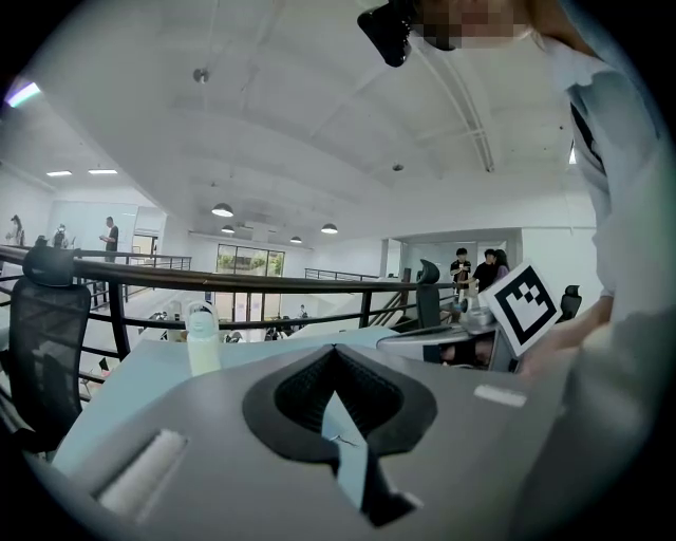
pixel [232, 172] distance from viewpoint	11.3 ft.
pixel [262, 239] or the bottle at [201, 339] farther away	Pixel [262, 239].
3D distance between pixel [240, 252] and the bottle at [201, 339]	20.9 ft.
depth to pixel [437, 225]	10.8 ft.
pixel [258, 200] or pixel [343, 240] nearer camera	Pixel [258, 200].
